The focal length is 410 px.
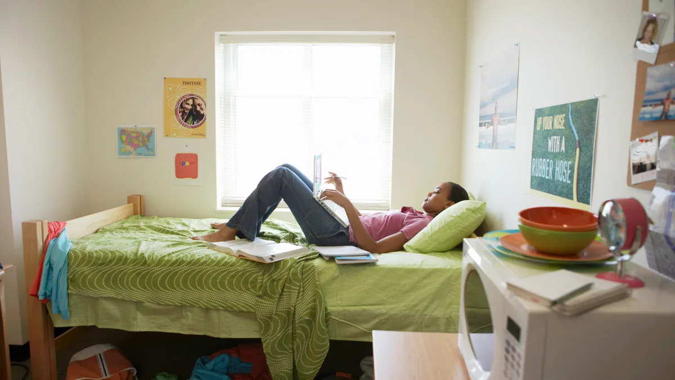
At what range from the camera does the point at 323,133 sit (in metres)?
3.05

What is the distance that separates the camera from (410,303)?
1761 mm

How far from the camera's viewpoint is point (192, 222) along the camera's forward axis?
8.73ft

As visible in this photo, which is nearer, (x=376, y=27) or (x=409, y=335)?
(x=409, y=335)

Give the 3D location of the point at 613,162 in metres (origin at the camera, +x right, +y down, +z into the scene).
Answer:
(0.78, -0.08, 1.16)

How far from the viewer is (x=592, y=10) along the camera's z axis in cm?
127

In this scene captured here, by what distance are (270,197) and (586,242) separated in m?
1.60

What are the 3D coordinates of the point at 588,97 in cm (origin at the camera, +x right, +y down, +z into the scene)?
(79, -29, 129)

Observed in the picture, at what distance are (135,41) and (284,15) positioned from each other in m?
1.06

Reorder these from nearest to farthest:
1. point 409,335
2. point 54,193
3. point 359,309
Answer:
1. point 409,335
2. point 359,309
3. point 54,193

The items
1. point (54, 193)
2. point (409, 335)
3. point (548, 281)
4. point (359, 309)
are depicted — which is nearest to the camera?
point (548, 281)

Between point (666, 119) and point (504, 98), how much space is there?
1.12 meters

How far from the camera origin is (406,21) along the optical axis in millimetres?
2748

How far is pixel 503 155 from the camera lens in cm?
201

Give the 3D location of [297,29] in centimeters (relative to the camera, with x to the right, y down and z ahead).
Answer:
(-27, -109, 280)

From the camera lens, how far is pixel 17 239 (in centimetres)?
229

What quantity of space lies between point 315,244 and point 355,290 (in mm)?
450

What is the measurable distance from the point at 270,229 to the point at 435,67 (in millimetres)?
1530

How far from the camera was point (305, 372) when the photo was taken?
1.71 metres

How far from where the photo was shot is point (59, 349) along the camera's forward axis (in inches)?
79.6

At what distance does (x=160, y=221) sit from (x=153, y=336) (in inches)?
27.9

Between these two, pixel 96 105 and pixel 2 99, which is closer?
pixel 2 99

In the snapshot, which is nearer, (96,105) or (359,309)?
(359,309)
